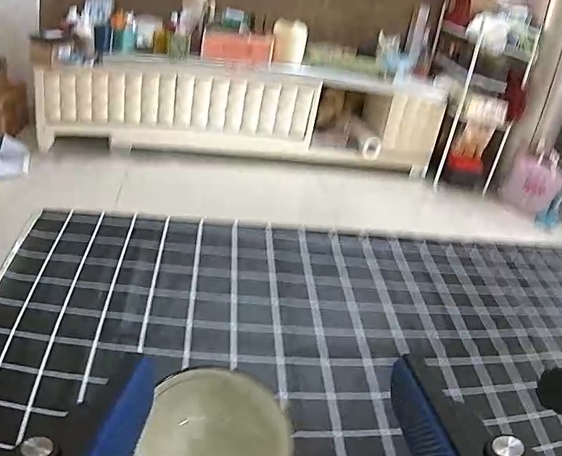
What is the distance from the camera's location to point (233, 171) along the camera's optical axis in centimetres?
175.2

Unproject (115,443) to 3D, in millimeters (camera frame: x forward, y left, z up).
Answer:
(84, 36, -47)

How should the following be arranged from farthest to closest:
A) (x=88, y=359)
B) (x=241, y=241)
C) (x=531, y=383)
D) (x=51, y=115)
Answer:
(x=51, y=115)
(x=241, y=241)
(x=531, y=383)
(x=88, y=359)

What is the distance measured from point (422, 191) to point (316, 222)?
0.63m

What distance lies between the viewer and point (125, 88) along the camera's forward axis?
5.217 feet

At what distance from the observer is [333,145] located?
6.210ft

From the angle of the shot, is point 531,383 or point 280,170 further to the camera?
point 280,170

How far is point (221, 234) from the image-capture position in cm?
63.9

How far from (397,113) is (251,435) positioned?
1772mm

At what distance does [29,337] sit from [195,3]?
1.53 meters

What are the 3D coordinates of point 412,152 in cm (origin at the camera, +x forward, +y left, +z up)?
(195.0, -59.8, 34.4)

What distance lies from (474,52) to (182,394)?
182.2 centimetres

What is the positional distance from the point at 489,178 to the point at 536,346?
1642 millimetres

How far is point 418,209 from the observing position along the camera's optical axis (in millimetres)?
1754

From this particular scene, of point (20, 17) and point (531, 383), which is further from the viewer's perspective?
point (20, 17)

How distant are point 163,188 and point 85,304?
1.12 m

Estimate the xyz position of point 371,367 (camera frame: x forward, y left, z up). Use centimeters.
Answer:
(47.7, -10.3, -15.6)

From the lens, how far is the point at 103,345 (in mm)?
437

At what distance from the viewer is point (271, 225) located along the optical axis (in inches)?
26.83

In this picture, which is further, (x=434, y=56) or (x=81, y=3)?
(x=434, y=56)

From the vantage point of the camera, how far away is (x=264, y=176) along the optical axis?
5.765 ft

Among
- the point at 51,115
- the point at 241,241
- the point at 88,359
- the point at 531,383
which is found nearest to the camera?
the point at 88,359

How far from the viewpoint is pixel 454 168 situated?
1920 mm
